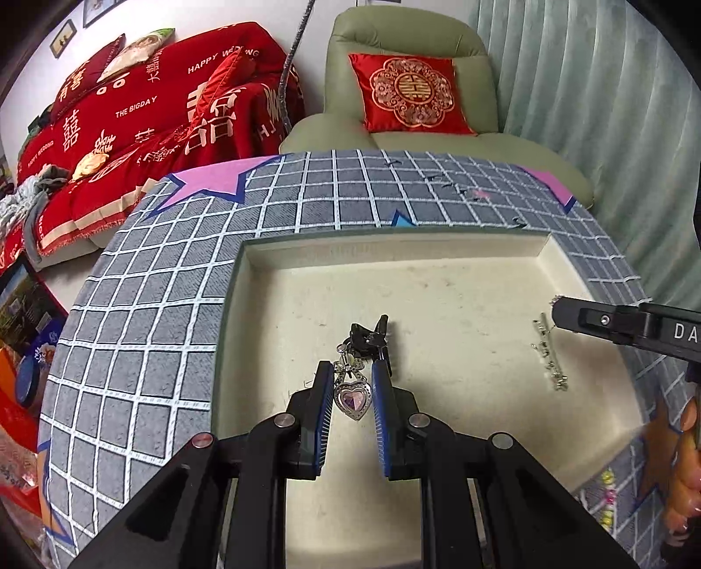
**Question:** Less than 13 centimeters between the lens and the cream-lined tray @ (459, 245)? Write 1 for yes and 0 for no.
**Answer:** 0

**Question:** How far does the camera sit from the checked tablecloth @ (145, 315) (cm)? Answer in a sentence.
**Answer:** The distance between the lens and the checked tablecloth @ (145, 315) is 18.5 centimeters.

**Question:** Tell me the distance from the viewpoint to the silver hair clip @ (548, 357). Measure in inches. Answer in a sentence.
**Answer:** Along the camera's viewing axis, the silver hair clip @ (548, 357) is 6.6 inches out.

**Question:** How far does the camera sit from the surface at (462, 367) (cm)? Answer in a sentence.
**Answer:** The z-distance from the camera to the surface at (462, 367) is 16.4 centimeters.

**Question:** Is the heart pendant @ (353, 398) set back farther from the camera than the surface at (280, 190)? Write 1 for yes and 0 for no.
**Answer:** 0

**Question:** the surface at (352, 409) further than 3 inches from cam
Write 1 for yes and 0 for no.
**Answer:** 1

